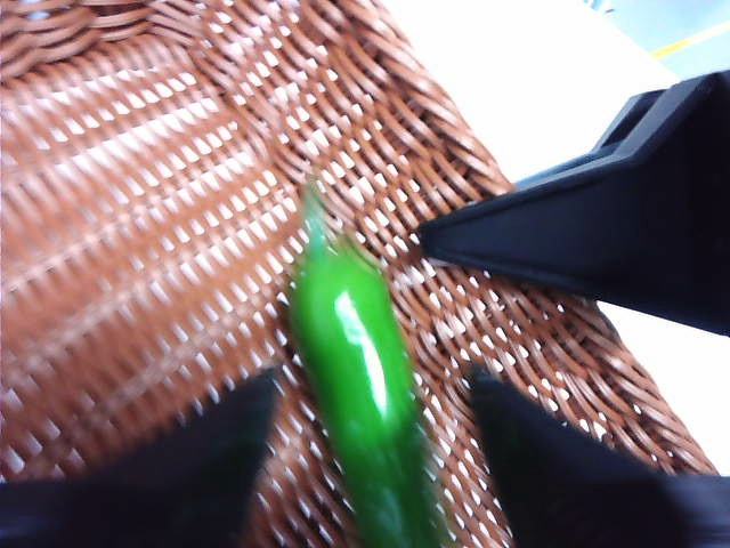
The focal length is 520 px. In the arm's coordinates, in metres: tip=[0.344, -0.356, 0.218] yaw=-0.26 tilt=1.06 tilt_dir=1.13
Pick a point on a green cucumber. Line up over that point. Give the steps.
Green cucumber: pixel (355, 367)
Where the gripper would land: (364, 393)
Offset right in the picture: about -0.003 m
Offset up in the picture: about 0.007 m
Picture right, in the arm's axes = (cos(yaw), sin(yaw)) = (cos(-0.26), sin(-0.26)) = (0.966, -0.257)
Picture up, in the arm's axes = (-sin(yaw), cos(yaw)) = (0.257, 0.966)
Move = offset right * picture right + offset up * picture up = -0.003 * (0.966, -0.257) + 0.007 * (0.257, 0.966) = (-0.001, 0.008) m
New position = tip + move = (0.344, -0.356) + (-0.001, 0.008) = (0.343, -0.348) m
Length of the move = sqrt((-0.001)^2 + 0.008^2) = 0.008 m
Lined up before the move (within 0.02 m)? 0.008 < 0.02, so yes
